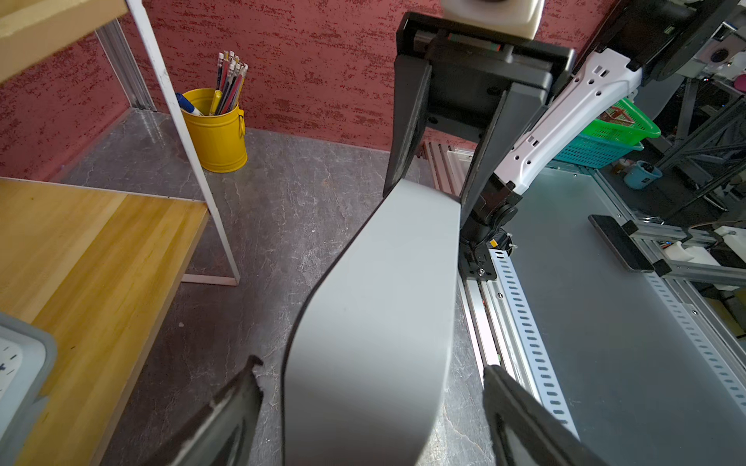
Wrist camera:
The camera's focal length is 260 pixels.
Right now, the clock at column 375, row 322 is 37 mm from the gripper tips.
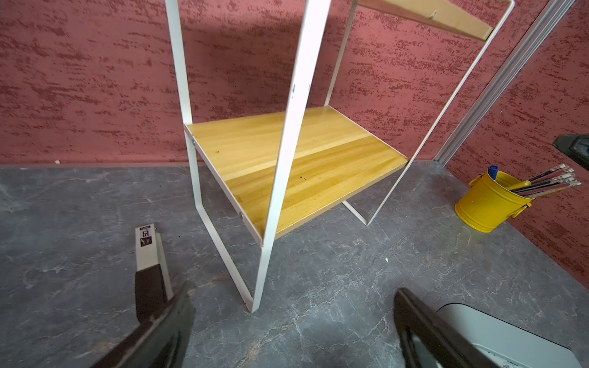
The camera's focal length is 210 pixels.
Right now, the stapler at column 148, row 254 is 251 mm from the gripper tips.
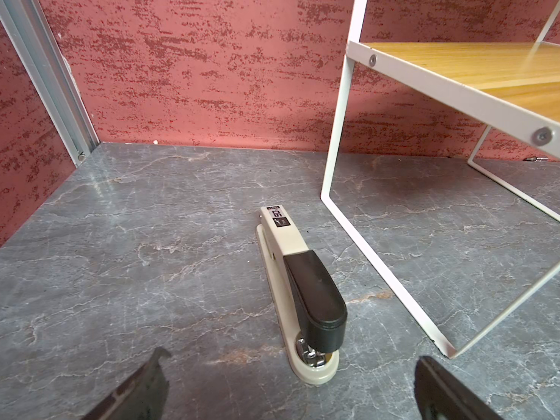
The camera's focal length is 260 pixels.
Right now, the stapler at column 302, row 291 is 70 mm from the gripper tips.
